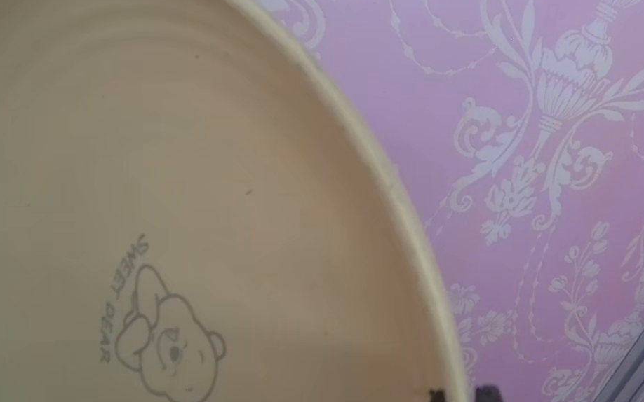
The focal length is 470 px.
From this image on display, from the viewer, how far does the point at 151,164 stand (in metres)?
0.147

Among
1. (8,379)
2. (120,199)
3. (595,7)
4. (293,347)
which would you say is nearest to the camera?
(293,347)

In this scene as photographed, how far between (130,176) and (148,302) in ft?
0.115

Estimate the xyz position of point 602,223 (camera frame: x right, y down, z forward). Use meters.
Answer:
(0.302, 0.026, 0.461)

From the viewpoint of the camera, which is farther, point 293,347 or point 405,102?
point 405,102

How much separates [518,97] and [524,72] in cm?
2.1

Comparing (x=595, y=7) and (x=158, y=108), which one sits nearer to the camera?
(x=158, y=108)

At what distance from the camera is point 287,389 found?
0.458 ft

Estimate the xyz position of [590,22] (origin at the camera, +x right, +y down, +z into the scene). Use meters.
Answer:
(0.220, -0.140, 0.341)

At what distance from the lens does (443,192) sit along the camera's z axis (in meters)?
0.416

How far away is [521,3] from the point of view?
1.083ft

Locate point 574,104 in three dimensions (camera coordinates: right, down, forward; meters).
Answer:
(0.225, -0.080, 0.381)

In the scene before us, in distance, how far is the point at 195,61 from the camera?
0.409 feet

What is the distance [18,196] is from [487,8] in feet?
0.965

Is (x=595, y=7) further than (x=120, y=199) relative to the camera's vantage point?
Yes

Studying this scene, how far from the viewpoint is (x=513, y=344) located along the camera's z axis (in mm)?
540

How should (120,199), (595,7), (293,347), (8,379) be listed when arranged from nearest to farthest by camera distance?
1. (293,347)
2. (120,199)
3. (8,379)
4. (595,7)

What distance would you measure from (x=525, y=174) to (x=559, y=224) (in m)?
0.082

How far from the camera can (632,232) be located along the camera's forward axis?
1.554 ft

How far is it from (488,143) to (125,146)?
31.4cm

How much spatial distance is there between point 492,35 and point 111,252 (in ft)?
0.958

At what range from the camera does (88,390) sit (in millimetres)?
182

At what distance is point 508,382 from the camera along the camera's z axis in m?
0.575
